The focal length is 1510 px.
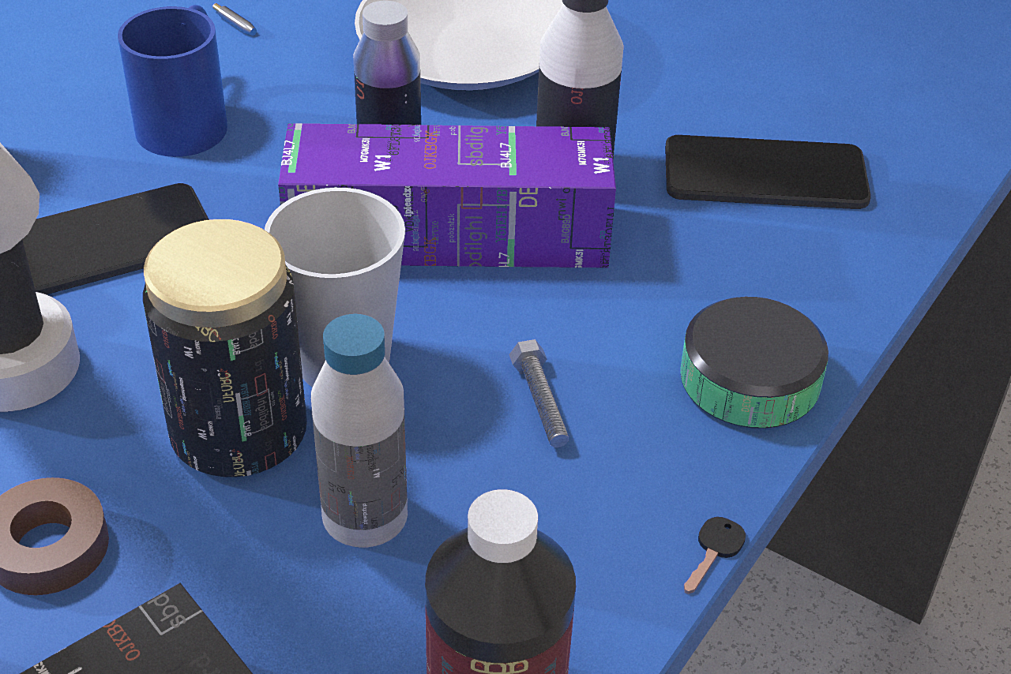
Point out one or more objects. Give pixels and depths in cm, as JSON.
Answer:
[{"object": "cup", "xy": [339, 247], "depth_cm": 90.0}, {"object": "bowl", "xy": [475, 39], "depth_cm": 117.6}]

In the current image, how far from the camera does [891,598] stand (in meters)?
1.885

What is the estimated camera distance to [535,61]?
114.6 centimetres

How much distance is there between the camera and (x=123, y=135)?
1083mm

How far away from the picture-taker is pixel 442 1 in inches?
47.30

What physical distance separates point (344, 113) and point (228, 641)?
46.4 cm

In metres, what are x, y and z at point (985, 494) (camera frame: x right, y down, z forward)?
(0.649, 0.213, 2.041)

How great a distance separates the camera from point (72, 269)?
3.165ft

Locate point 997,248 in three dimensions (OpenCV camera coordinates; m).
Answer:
(0.488, -0.088, 1.494)

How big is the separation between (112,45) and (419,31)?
9.35 inches

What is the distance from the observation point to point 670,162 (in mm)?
1061

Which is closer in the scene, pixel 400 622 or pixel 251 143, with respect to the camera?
pixel 400 622

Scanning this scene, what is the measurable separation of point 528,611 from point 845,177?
514 millimetres

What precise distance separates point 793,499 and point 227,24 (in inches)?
23.79

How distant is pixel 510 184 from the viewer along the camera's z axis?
37.16 inches

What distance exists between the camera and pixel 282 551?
817mm

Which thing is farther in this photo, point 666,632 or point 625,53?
point 625,53

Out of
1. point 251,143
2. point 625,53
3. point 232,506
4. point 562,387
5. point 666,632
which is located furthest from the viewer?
point 625,53
